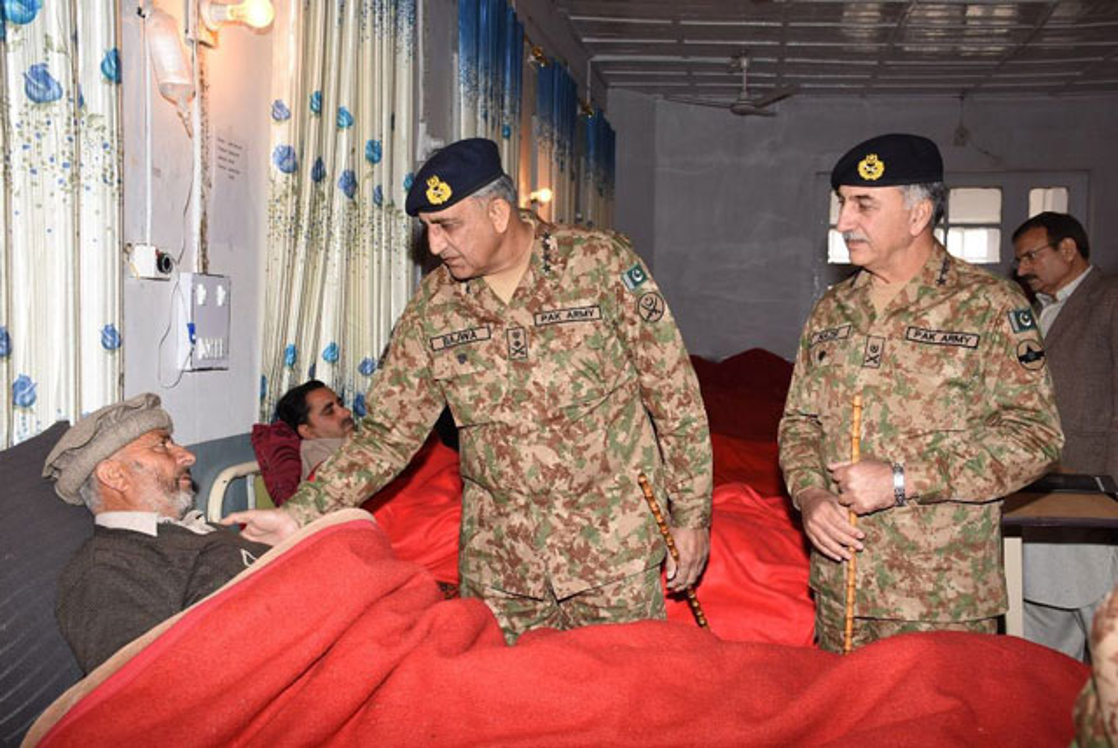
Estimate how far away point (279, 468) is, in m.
3.09
